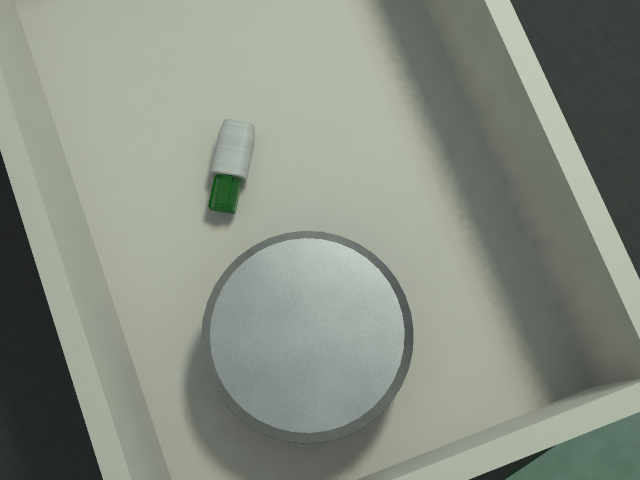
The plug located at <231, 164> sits 38.0 cm from the camera.
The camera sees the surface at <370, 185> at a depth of 39.2 cm.
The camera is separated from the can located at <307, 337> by 34.3 cm.
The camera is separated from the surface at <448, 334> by 37.8 cm.
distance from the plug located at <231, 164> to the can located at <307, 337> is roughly 8.8 cm
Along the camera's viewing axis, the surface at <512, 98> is 34.3 cm out.
